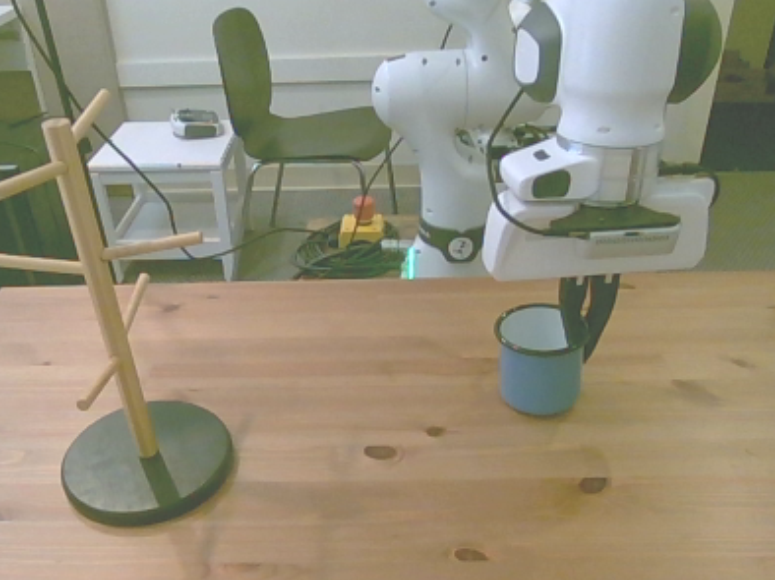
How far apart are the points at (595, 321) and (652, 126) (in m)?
0.191
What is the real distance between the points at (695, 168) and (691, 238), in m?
0.062
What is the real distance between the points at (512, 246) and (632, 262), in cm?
11.4
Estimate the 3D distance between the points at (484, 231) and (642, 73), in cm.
18.1
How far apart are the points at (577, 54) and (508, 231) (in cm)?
14.8
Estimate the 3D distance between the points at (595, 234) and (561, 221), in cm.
3.4
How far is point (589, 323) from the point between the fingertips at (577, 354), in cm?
4.2
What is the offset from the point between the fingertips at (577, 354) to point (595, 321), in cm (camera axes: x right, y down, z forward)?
0.7, -3.2, -3.1
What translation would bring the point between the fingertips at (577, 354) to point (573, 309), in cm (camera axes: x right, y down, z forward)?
-1.6, -4.3, -3.9
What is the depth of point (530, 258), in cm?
67.2
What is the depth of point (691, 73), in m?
0.666
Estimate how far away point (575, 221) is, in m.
0.661
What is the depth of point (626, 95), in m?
0.584
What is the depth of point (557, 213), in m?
0.646
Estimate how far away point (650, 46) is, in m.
0.566
